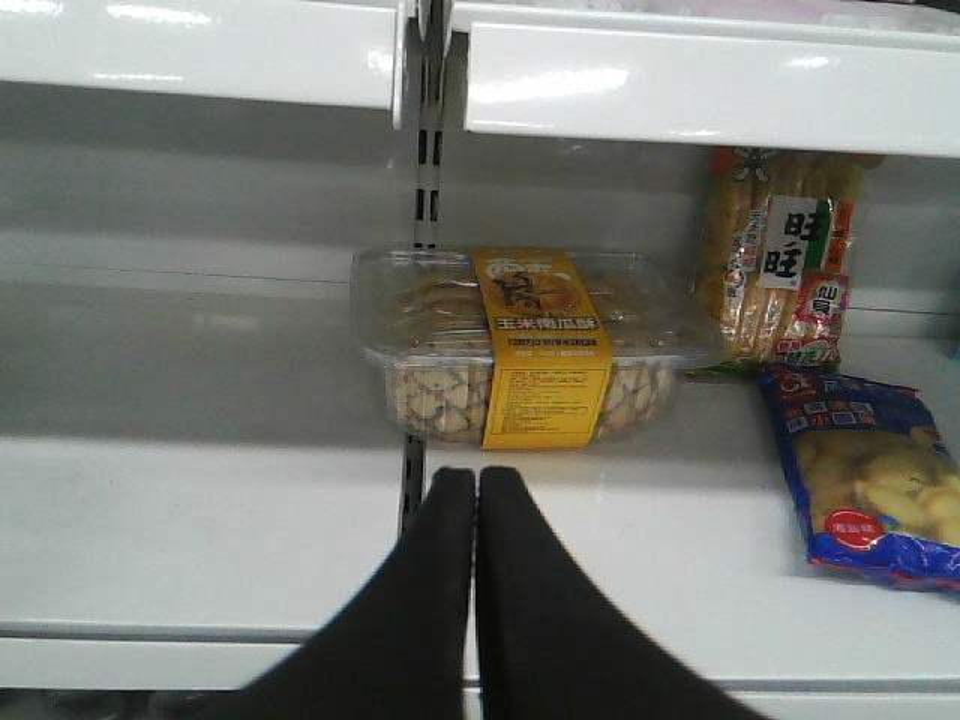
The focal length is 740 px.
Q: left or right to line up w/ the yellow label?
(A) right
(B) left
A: (A) right
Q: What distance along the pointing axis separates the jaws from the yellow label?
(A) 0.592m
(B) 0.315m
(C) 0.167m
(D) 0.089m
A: (B) 0.315m
